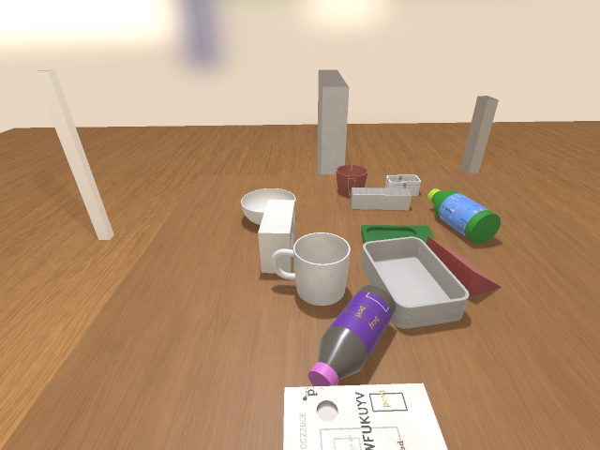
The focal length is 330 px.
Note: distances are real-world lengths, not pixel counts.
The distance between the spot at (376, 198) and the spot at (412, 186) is 117 millimetres.
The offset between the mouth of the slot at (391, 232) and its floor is 7 millimetres.
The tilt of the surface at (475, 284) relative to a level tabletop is 90 deg.
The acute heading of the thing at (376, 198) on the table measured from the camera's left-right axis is 4 deg.
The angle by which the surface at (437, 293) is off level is 1 deg.
